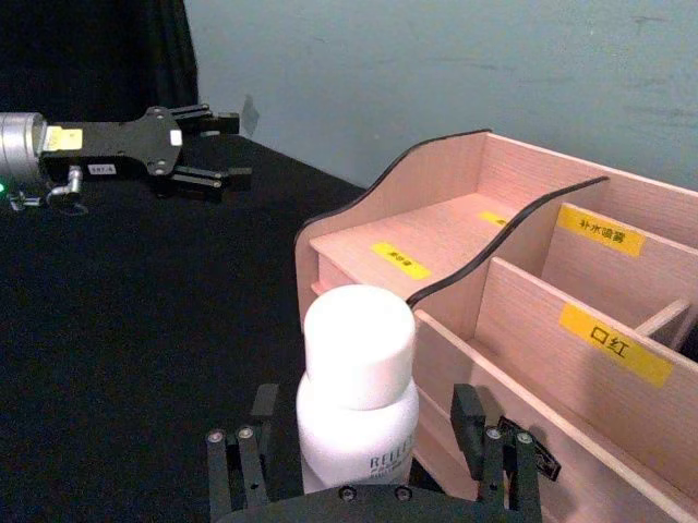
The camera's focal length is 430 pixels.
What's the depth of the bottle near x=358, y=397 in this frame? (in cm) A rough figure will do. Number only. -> 13
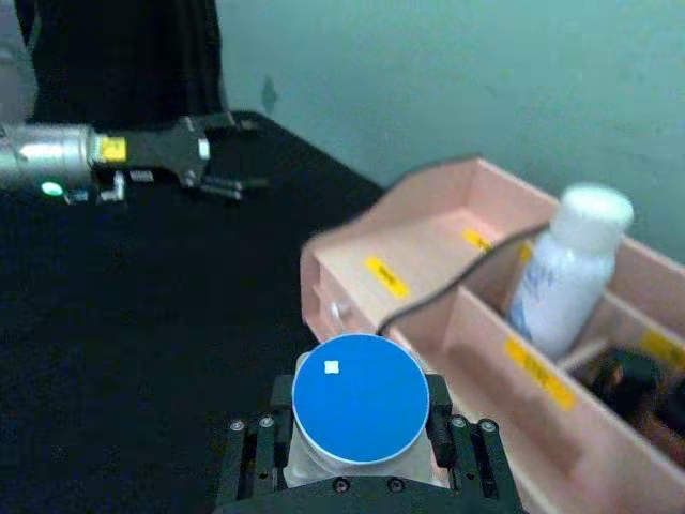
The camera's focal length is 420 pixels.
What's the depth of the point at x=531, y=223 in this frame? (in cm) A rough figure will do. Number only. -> 36
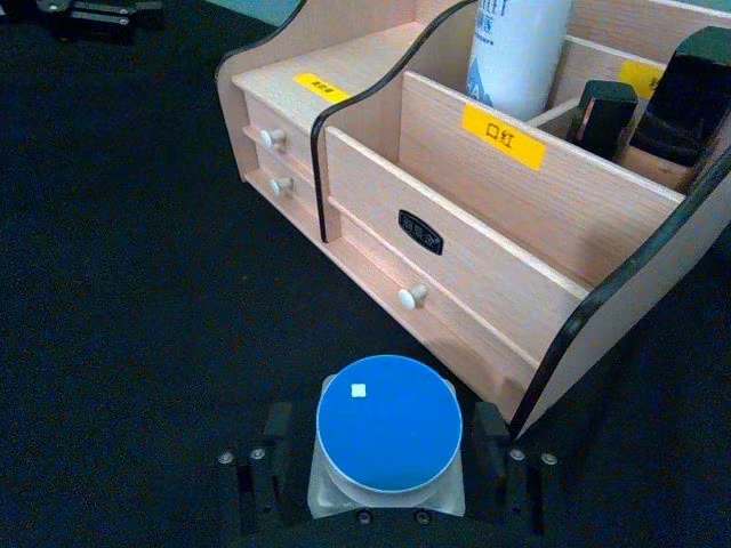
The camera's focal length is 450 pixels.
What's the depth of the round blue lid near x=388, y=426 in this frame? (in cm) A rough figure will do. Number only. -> 16
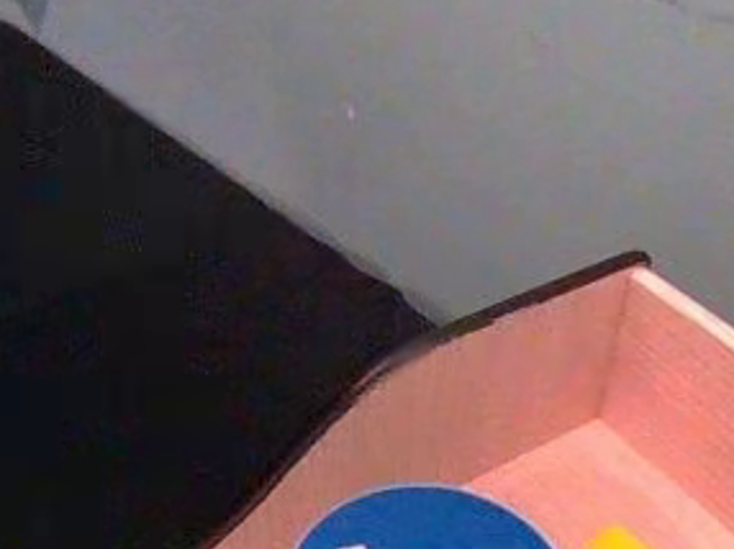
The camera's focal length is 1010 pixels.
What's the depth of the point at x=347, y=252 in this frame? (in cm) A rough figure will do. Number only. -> 52
